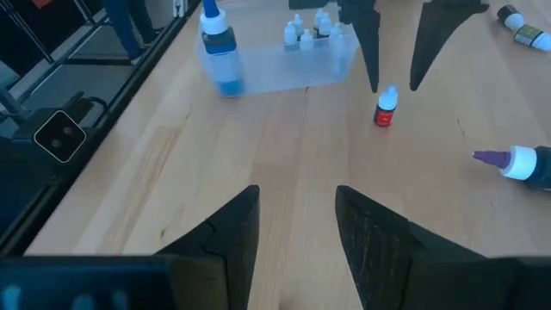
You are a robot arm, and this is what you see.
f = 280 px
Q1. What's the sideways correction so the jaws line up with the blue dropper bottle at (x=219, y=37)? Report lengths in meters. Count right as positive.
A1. -0.07

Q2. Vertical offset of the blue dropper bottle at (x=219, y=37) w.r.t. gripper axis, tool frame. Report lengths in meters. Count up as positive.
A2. 0.07

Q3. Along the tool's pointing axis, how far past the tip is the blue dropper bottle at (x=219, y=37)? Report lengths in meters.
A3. 0.22

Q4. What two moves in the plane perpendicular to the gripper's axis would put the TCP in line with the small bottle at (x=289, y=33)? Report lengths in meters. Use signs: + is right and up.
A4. (0.01, 0.08)

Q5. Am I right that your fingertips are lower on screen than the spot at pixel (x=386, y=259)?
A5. no

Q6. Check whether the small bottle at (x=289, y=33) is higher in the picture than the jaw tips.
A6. yes

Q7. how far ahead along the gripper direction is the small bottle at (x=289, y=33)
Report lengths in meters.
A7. 0.29

